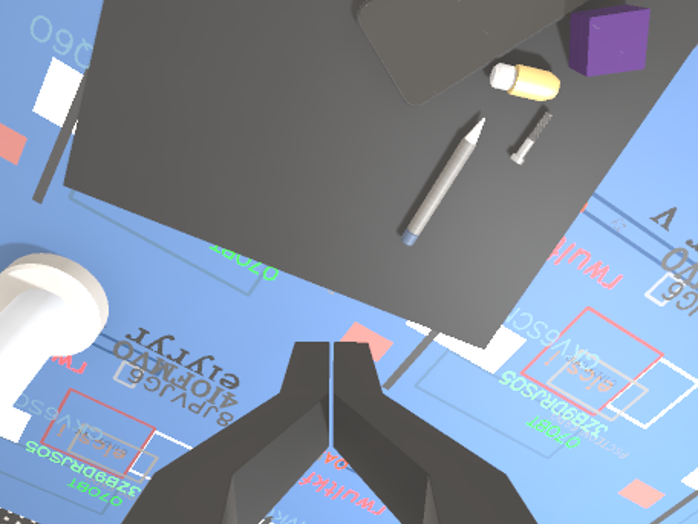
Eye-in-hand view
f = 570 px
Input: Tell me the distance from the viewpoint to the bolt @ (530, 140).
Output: 0.398 meters
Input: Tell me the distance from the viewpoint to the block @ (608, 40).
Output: 0.342 meters
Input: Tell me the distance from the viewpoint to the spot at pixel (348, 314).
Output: 0.478 meters
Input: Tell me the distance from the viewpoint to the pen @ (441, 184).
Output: 0.411 meters
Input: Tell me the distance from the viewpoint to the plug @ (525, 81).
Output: 0.368 meters
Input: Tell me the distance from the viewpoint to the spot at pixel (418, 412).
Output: 0.528 meters
